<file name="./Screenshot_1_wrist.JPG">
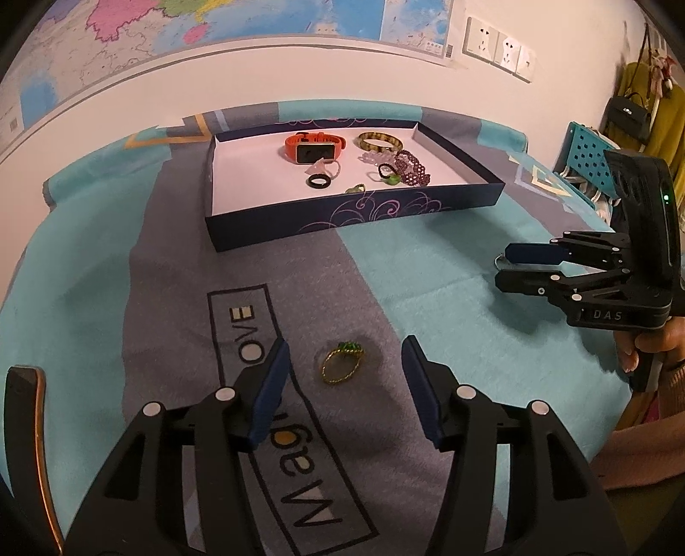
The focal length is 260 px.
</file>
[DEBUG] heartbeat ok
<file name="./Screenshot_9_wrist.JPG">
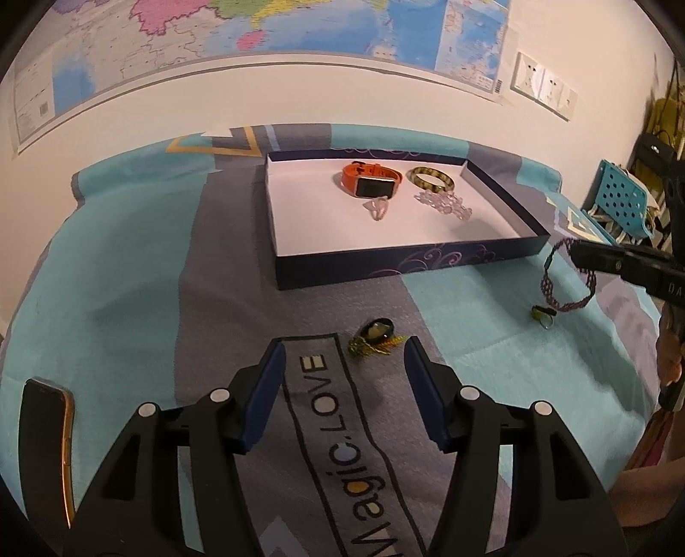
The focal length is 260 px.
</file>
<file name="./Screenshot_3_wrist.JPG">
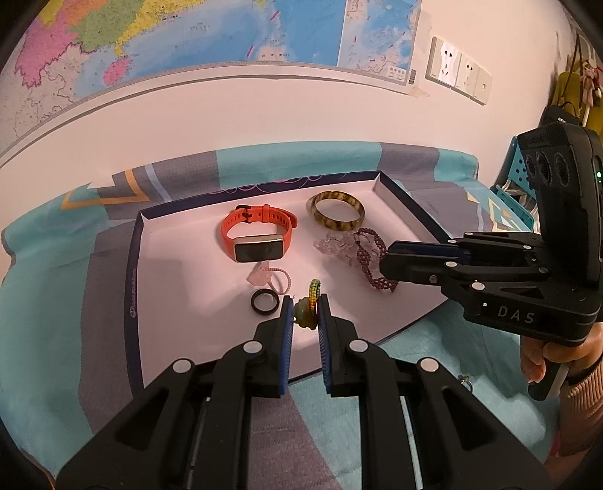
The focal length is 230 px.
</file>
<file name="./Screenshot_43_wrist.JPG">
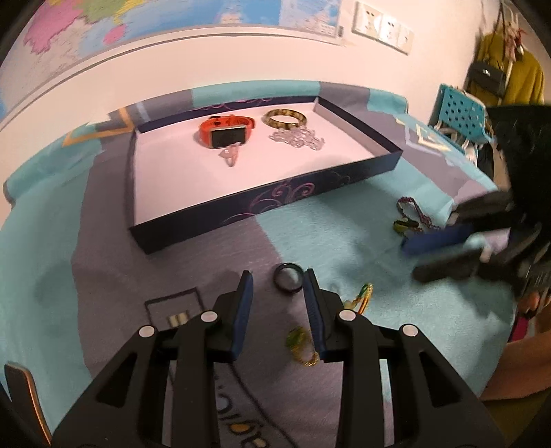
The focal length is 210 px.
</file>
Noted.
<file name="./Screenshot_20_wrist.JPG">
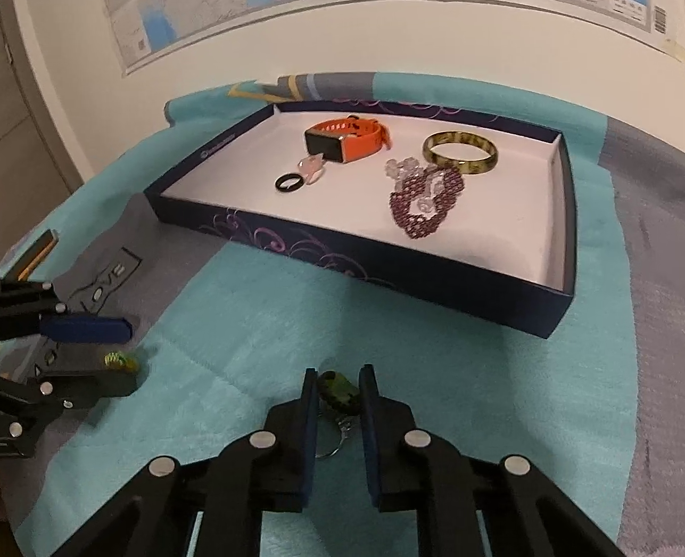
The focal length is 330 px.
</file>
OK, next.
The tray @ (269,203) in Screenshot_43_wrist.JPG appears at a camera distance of 169 mm.
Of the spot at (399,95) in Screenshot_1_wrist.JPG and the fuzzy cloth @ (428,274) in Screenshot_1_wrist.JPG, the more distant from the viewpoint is the spot at (399,95) in Screenshot_1_wrist.JPG.
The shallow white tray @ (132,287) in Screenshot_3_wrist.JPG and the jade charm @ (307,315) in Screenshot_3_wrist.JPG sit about 137 mm from each other.
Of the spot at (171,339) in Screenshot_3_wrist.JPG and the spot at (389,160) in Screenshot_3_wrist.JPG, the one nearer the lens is the spot at (171,339) in Screenshot_3_wrist.JPG.
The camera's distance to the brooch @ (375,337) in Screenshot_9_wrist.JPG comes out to 155 mm.
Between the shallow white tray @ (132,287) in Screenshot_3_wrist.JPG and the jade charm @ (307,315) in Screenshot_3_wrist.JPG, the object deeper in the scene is the shallow white tray.
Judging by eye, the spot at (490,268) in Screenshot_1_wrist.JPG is 196 mm from the camera.
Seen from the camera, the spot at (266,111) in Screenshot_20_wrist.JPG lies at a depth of 323 mm.
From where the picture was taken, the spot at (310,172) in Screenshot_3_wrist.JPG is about 317 mm away.
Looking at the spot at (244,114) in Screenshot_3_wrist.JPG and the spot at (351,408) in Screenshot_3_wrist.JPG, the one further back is the spot at (244,114) in Screenshot_3_wrist.JPG.
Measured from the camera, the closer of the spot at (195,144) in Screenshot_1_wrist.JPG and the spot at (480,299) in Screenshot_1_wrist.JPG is the spot at (480,299) in Screenshot_1_wrist.JPG.
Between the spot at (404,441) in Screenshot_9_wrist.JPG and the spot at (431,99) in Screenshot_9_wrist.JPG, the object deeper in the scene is the spot at (431,99) in Screenshot_9_wrist.JPG.
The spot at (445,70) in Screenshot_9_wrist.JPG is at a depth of 305 mm.
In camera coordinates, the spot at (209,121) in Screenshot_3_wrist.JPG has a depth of 237 mm.
